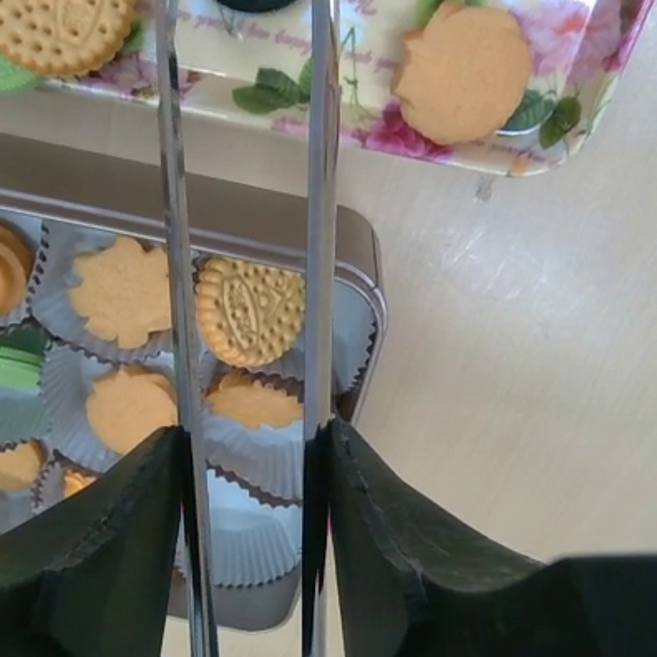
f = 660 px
Depth estimate for the floral tray at x=579, y=5, please.
=> ~20.3 centimeters
What's the orange cookie at x=462, y=77's width?
=> ~3.8 centimeters
What distance separates the orange cookie at x=462, y=77 from the camera?
=> ~20.2 centimeters
